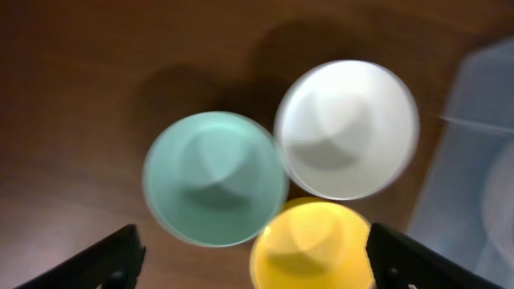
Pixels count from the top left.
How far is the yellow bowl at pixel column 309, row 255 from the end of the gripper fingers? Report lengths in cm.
22.2
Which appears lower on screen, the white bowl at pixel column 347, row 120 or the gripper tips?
the gripper tips
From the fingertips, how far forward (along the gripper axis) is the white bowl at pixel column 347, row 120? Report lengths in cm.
18.1
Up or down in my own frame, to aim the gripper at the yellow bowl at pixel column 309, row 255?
down
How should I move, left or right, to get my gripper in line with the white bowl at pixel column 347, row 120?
right
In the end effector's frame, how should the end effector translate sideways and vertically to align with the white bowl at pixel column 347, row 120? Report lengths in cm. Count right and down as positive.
(9.2, 2.3)
